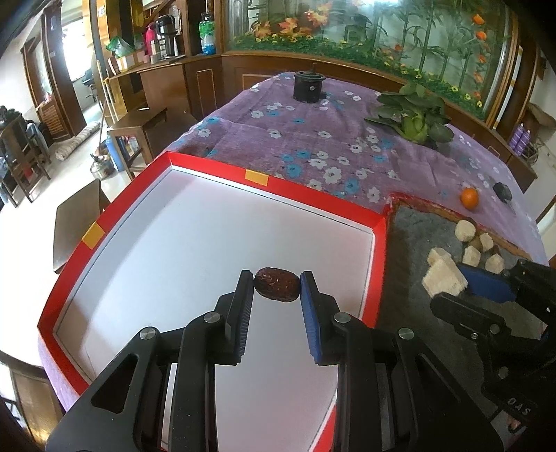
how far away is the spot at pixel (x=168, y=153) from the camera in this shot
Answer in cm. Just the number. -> 22.9
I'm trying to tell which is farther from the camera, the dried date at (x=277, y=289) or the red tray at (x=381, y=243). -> red tray
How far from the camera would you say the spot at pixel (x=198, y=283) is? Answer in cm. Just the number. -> 16.2
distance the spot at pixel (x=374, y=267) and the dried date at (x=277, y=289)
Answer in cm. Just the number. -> 10.1
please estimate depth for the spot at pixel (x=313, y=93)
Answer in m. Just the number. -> 0.379
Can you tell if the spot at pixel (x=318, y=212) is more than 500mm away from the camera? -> no
